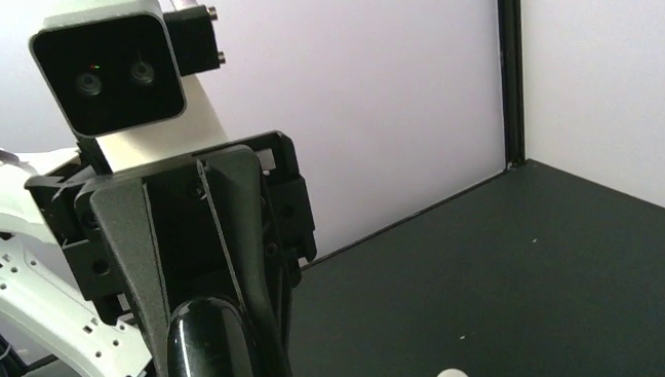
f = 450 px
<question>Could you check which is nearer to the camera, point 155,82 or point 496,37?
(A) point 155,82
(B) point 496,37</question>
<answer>(A)</answer>
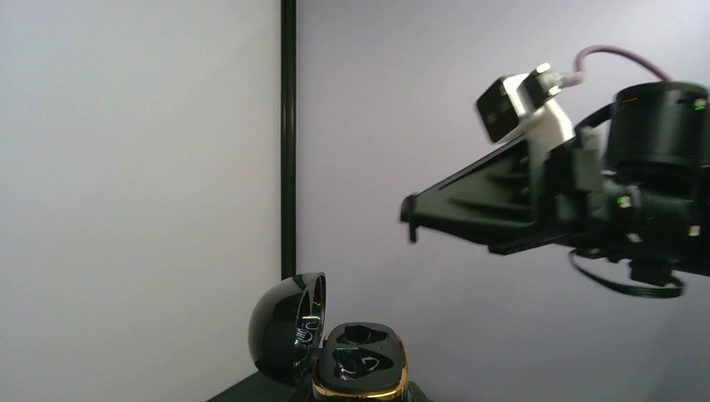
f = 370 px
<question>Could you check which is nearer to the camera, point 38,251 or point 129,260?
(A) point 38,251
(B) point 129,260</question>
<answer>(A)</answer>
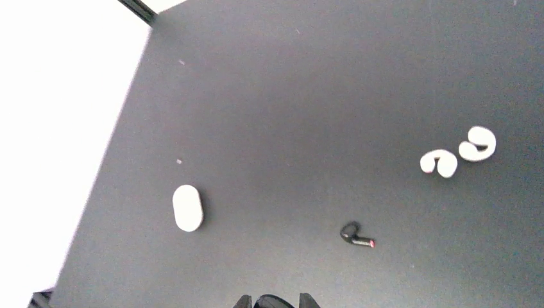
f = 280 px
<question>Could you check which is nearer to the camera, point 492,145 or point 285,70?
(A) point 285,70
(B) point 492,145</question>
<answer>(B)</answer>
